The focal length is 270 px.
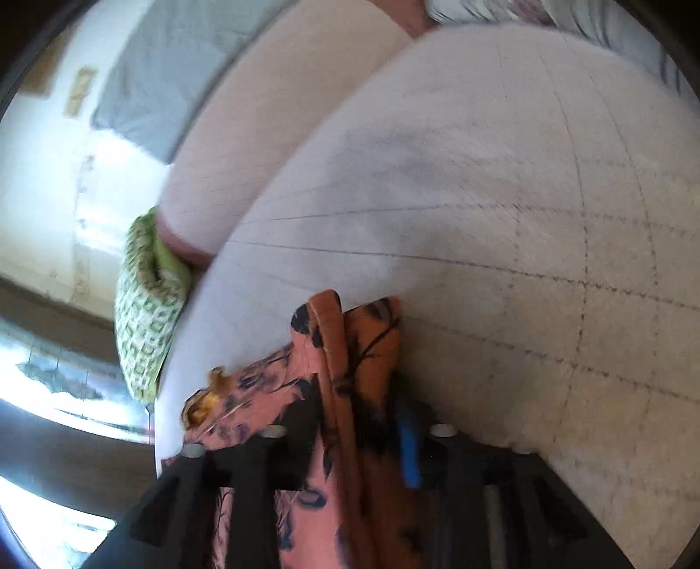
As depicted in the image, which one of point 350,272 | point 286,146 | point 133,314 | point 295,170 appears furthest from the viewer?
point 133,314

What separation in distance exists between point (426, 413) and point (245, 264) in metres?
0.35

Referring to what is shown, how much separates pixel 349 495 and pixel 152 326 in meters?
0.71

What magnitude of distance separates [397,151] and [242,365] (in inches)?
10.56

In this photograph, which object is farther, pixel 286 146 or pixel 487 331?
pixel 286 146

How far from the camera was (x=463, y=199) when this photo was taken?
0.14m

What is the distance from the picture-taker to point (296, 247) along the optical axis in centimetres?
27.3

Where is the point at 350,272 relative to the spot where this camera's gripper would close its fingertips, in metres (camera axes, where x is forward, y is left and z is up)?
(0.066, 0.004, 0.061)

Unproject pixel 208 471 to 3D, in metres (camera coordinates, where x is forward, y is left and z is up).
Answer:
(0.062, 0.044, -0.049)

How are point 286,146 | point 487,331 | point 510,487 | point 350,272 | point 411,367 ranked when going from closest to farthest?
point 510,487 < point 487,331 < point 411,367 < point 350,272 < point 286,146

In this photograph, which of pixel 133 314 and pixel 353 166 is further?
pixel 133 314

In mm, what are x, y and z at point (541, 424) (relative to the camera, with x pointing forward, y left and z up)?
(81, -73, -46)

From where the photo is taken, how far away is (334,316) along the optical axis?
0.12 metres

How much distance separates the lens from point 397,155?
0.651 feet

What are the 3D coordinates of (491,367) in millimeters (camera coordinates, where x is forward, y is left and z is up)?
(106, -59, -26)

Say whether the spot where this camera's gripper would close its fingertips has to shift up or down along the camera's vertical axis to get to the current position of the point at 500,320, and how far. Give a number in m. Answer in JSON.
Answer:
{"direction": "up", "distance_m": 0.031}

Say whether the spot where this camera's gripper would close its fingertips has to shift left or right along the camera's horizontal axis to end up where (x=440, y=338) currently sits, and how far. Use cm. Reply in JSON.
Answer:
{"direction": "right", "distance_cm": 4.1}

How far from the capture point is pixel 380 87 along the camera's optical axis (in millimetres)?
273

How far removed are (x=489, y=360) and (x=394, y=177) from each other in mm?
153

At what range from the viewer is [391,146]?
0.21 m

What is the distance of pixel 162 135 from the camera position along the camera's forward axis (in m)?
0.45

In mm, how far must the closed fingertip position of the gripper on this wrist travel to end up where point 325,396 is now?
26

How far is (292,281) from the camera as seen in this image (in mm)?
255

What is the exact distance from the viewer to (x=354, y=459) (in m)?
0.09

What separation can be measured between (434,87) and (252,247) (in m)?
0.32

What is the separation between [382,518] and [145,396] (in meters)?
0.95
